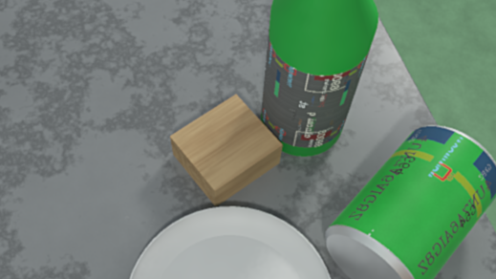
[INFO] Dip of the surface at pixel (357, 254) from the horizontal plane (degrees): 90 deg
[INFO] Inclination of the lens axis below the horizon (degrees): 60 deg
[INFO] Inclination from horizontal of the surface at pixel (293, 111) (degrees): 90 deg
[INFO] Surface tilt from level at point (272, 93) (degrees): 90 deg
